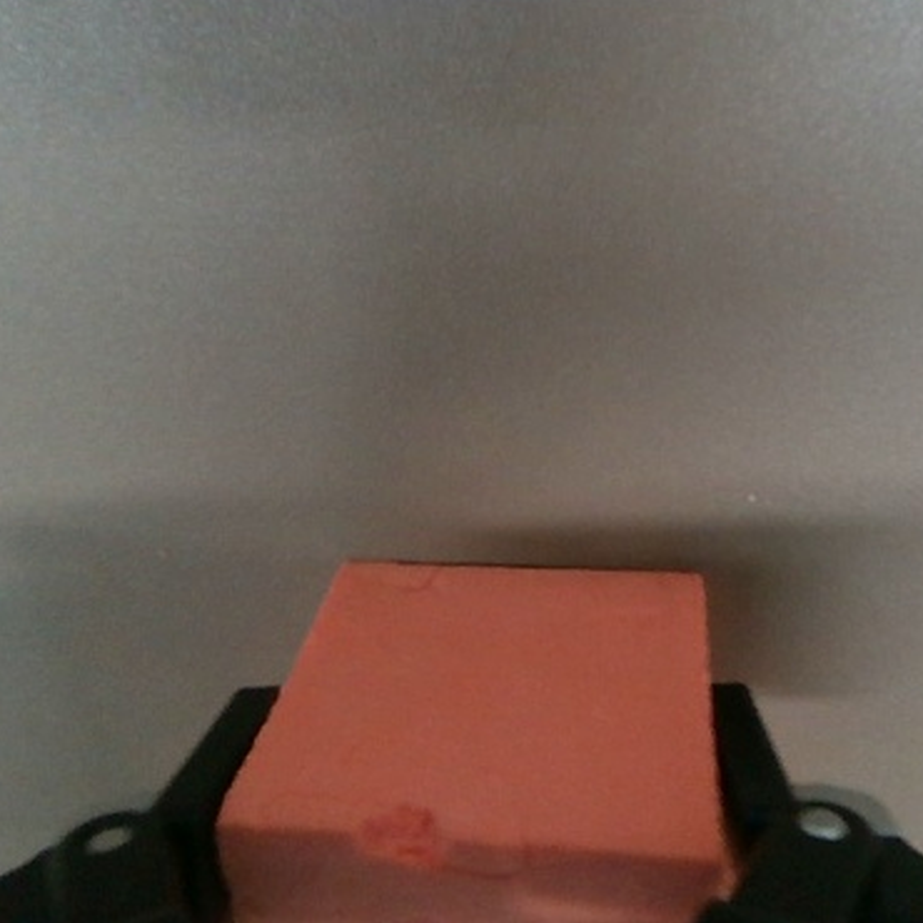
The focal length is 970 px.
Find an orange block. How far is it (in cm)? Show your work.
Pixel: (477, 779)
Opposite edges: (245, 764), (712, 764)
Span in the image = 712 - 245 = 467 px
True span ≈ 5.8 cm
Distance = focal length × true span / span in the image = 970 × 5.8 / 467 = 12.0 cm
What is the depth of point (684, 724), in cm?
12.7
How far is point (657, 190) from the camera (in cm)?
13.6
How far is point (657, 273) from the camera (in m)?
0.141
